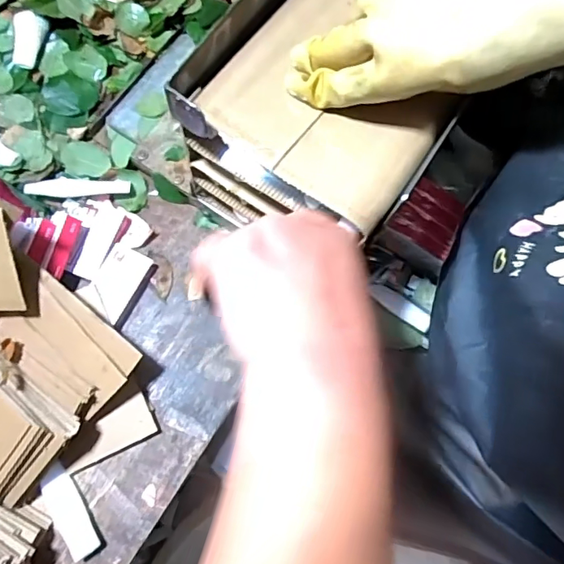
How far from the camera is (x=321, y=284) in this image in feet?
0.761

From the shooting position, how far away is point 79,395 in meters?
0.402

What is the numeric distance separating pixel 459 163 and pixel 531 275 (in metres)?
0.234

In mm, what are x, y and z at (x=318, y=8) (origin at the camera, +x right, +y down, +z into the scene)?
(26, -197, 373)

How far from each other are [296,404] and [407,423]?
0.257 metres

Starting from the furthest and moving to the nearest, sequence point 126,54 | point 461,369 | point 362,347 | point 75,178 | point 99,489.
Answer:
point 126,54 > point 75,178 > point 99,489 > point 461,369 > point 362,347

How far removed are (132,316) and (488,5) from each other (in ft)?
1.164

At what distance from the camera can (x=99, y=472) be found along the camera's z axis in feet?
1.396

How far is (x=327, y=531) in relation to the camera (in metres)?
0.152

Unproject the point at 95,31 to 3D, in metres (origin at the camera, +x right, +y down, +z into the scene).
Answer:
(-0.189, -0.254, 0.526)

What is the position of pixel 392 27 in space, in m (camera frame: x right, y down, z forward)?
(0.063, -0.145, 0.296)

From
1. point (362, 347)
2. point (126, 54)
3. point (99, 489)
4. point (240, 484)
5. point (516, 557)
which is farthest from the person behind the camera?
point (126, 54)

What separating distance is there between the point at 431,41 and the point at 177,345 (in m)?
0.309

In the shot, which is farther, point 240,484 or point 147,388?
point 147,388

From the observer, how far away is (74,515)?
0.410 meters

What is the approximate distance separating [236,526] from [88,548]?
0.988ft

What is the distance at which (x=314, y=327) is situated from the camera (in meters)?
0.212

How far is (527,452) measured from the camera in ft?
0.853

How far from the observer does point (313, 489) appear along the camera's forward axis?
16.3 cm

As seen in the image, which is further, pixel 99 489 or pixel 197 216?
pixel 197 216

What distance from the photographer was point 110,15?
527 mm

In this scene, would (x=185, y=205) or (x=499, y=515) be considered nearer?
(x=499, y=515)

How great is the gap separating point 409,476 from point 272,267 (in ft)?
0.860
